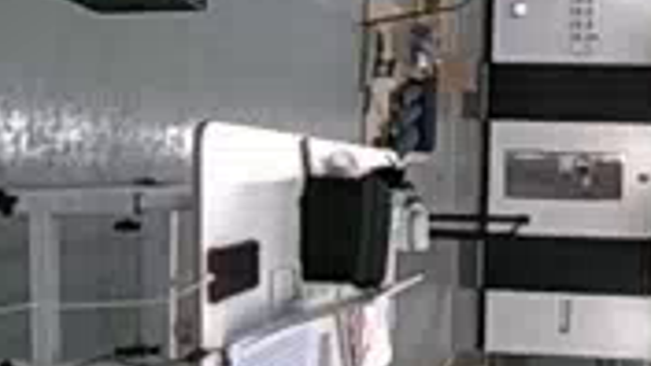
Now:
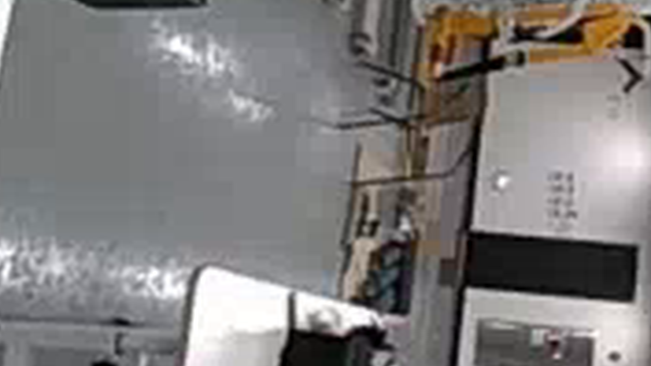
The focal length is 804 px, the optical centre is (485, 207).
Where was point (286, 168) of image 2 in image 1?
[293, 12]
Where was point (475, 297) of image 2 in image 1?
[500, 129]
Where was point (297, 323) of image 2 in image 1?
[313, 169]
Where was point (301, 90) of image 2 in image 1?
out of view
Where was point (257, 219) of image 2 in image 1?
[269, 68]
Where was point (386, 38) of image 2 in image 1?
out of view
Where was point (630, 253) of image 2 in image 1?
out of view
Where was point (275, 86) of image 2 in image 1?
out of view
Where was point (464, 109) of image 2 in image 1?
out of view
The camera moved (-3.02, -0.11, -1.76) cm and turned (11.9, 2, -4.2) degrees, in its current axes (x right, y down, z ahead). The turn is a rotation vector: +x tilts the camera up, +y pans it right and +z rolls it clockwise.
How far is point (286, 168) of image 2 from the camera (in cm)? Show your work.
Match in image 1: (293, 12)
Lens distortion: small
Without the rotation = (293, 12) rotated by (-11.9, -2, 4.2) degrees = (278, 167)
Disparity in x = 278 - 286 = -8 px, too small to triangulate
Depth by eye: about 352.8 cm
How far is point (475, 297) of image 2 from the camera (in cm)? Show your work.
Match in image 1: (500, 129)
Lens distortion: small
Without the rotation = (500, 129) rotated by (-11.9, -2, 4.2) degrees = (471, 297)
Disparity in x = 471 - 475 = -4 px, too small to triangulate
Depth by eye: about 988.4 cm
